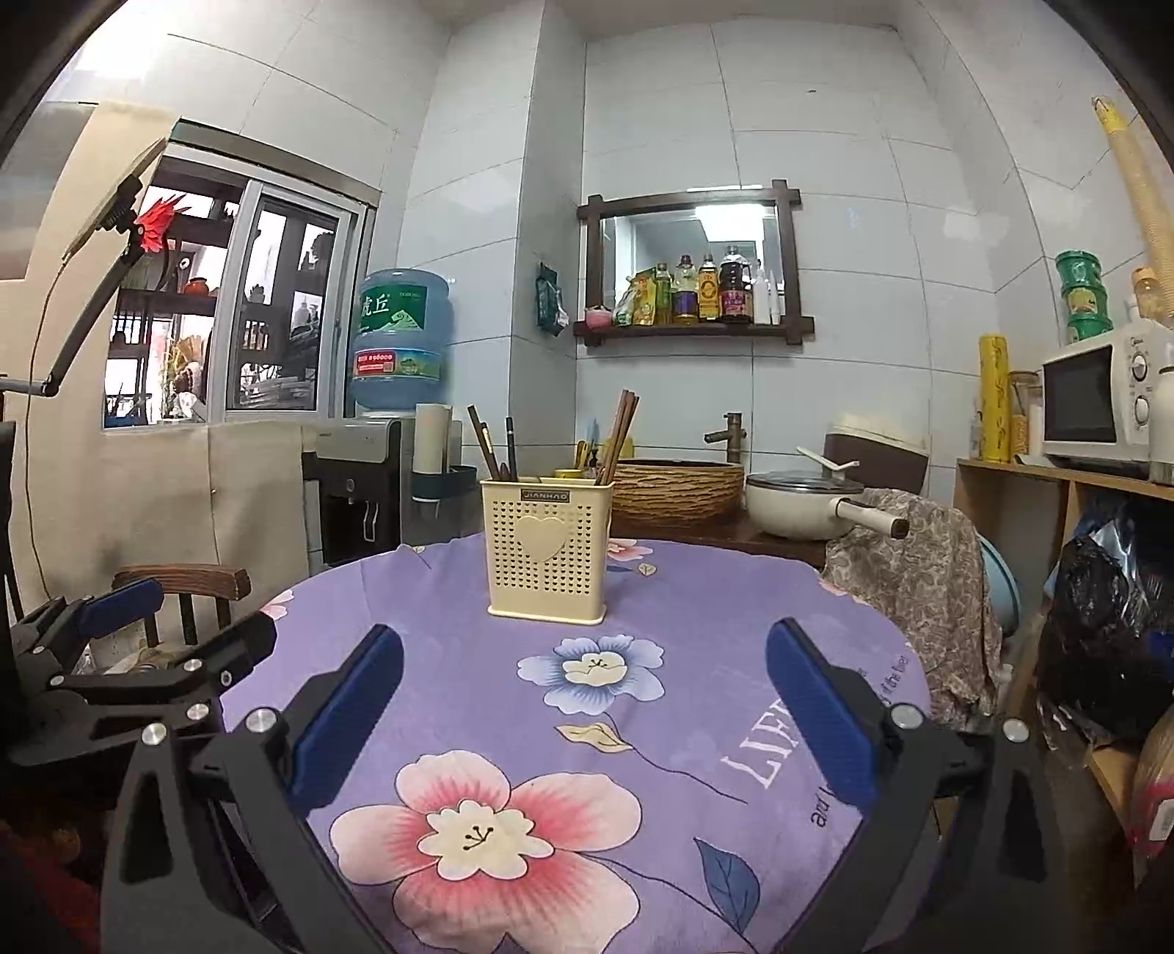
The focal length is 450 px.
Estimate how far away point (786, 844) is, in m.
0.161
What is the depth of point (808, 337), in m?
1.186
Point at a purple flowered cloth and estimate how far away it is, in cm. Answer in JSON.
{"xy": [617, 787], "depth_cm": 22.4}
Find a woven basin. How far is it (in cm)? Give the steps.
Pixel: (679, 492)
Edge pixels: (677, 521), (679, 461)
Apparent size = sqrt((679 - 677)^2 + (521 - 461)^2) = 60 px
True size: about 13.5 cm
Distance = focal length * true size / apparent size = 450 * 13.5 / 60 = 101.2 cm
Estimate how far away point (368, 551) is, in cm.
107.9
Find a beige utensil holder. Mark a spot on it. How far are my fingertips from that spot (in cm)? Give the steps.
Where the fingertips would meet: pixel (590, 621), depth: about 12.9 cm
Beige utensil holder: pixel (544, 531), depth: about 47.3 cm
Ahead = object depth - fingertip depth = 47.3 - 12.9 = 34.4 cm
Right of the fingertips: about -4.6 cm
Down from the fingertips: about 0.0 cm
Total distance = sqrt(ahead^2 + right^2 + down^2) = sqrt(34.4^2 + (-4.6)^2 + 0.0^2) = 34.7 cm
